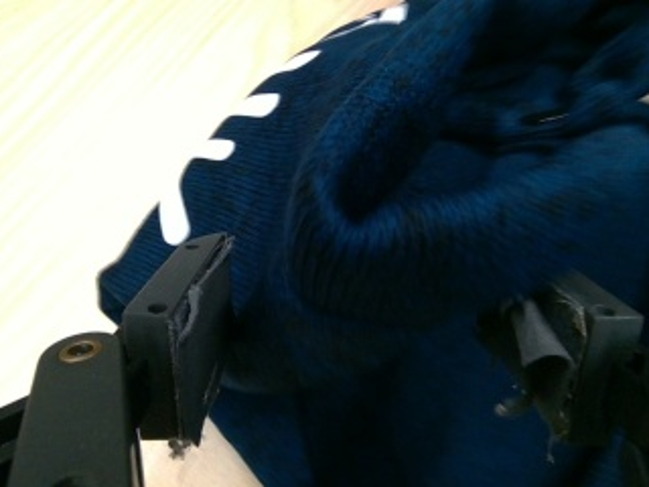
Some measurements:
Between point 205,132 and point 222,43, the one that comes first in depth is point 205,132.
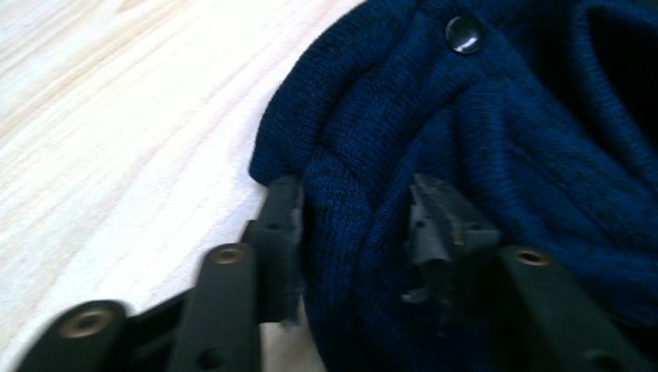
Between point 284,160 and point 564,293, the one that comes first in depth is point 564,293.
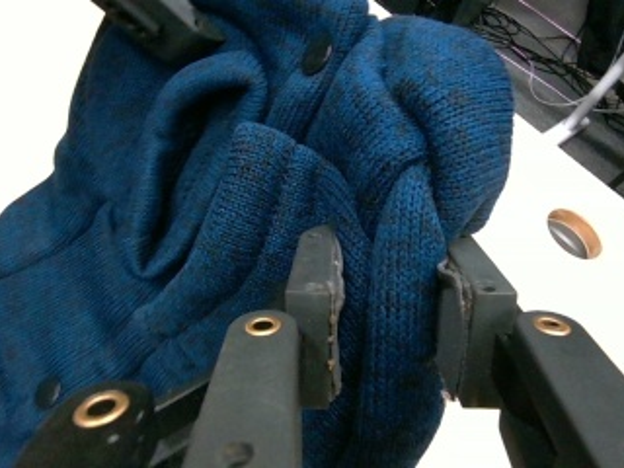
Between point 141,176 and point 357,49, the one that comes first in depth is point 357,49.
